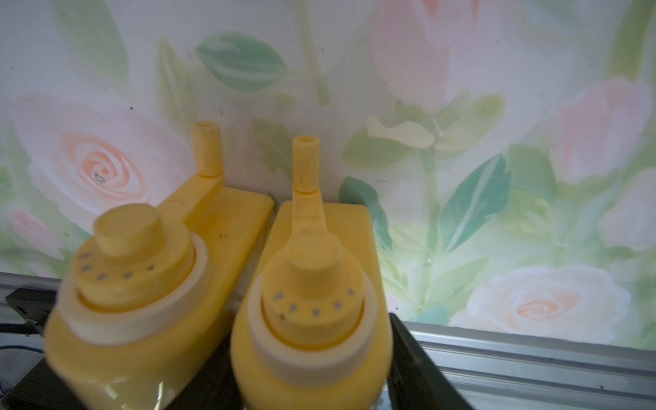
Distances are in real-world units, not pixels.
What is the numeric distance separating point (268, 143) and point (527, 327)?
195mm

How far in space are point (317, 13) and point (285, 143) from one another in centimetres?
4.9

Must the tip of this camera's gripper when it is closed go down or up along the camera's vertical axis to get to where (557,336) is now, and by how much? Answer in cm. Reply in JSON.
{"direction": "down", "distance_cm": 3.4}

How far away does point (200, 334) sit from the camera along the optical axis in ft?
0.21

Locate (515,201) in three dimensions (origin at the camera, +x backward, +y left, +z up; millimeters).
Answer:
(-109, -92, -1)

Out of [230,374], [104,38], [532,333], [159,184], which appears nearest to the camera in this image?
[230,374]

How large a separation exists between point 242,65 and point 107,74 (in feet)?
0.22

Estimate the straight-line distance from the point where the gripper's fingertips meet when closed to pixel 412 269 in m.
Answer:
0.07

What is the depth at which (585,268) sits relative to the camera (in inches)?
4.80

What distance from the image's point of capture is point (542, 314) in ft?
0.47

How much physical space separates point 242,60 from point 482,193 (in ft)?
0.40

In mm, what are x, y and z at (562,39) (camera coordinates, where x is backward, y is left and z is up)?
(-79, -84, 52)

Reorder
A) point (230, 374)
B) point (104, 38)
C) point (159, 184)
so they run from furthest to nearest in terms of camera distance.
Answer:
point (159, 184)
point (104, 38)
point (230, 374)

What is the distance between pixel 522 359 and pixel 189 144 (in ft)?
0.85

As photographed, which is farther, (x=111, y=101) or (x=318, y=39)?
(x=111, y=101)

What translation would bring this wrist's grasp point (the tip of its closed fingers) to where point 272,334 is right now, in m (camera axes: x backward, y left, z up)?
(0.038, 0.012, 0.019)

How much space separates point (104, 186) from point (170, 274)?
120mm

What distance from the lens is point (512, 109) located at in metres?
0.09

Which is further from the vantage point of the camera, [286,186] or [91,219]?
[91,219]

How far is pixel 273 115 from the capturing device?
0.10m

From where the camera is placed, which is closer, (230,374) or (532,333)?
(230,374)

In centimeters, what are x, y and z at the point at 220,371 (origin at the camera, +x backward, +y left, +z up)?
(-6.7, 2.9, -4.7)

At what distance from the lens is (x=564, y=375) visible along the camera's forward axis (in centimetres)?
16.8

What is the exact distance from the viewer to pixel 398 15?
82 mm

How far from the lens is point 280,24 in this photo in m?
0.09

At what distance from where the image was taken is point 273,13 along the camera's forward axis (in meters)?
0.09

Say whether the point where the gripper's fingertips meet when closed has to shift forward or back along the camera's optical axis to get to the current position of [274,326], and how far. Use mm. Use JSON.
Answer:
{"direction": "back", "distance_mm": 38}
